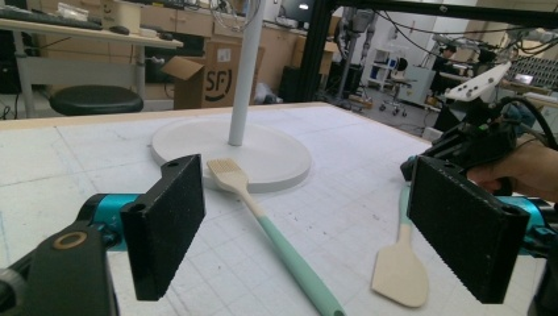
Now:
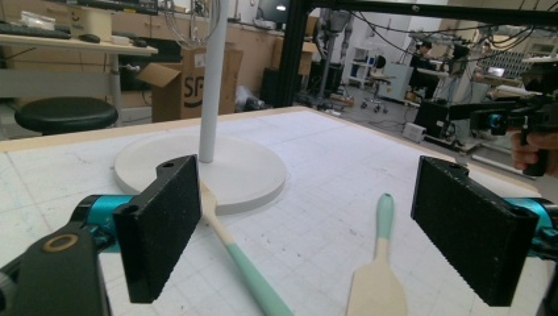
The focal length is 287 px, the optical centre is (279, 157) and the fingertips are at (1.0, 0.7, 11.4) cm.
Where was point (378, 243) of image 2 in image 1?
[401, 229]
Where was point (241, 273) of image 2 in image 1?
[272, 243]
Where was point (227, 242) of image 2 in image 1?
[259, 215]
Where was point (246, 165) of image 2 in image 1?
[274, 150]
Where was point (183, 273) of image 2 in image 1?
[218, 239]
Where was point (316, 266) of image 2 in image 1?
[341, 244]
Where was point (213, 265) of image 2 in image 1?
[246, 235]
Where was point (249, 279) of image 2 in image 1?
[280, 249]
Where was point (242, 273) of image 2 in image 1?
[273, 243]
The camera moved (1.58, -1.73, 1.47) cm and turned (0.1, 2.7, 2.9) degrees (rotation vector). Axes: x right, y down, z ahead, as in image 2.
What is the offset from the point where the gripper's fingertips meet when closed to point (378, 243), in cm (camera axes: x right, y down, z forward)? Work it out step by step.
Match in image 1: (401, 229)
Lens distortion: small
Corrected for the turn = (401, 229) rotated by (-0.1, -2.7, -2.9) degrees = (389, 222)
Parallax in y = 222 - 243 = -21 px
Pixels from centre = 222 - 157 = 65 px
Depth = (focal length * move down - pixels from centre * move ahead) / parallax = (287 * (-1.73) - 65 * 1.47) / (-21) = (-496.51 - 95.55) / (-21) = -592.06 / (-21) = 28.2 cm
Right of the camera = (x - centre x) * depth / focal length = (378 - 279) * 28.2 / 287 = 9.7 cm
Down from the camera = (y - centre y) * depth / focal length = (243 - 157) * 28.2 / 287 = 8.5 cm
From the fingertips = (right, down, depth) - fingertips = (9.7, 8.5, 28.2) - (1.0, 0.7, 11.4) = (8.7, 7.8, 16.8) cm
Would the fingertips close on that exact spot? no
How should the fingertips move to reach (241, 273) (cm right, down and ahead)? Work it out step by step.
Match in image 1: (272, 243)
Lens distortion: small
Corrected for the turn = (272, 243) rotated by (-0.1, -2.7, -2.9) degrees = (263, 244)
Parallax in y = 244 - 273 = -29 px
Pixels from centre = 244 - 157 = 87 px
Depth = (focal length * move down - pixels from centre * move ahead) / parallax = (287 * (-1.73) - 87 * 1.47) / (-29) = (-496.51 - 127.89) / (-29) = -624.4 / (-29) = 21.5 cm
Right of the camera = (x - centre x) * depth / focal length = (241 - 279) * 21.5 / 287 = -2.8 cm
Down from the camera = (y - centre y) * depth / focal length = (273 - 157) * 21.5 / 287 = 8.7 cm
From the fingertips = (right, down, depth) - fingertips = (-2.8, 8.7, 21.5) - (1.0, 0.7, 11.4) = (-3.8, 8.0, 10.1) cm
Would the fingertips close on that exact spot? no
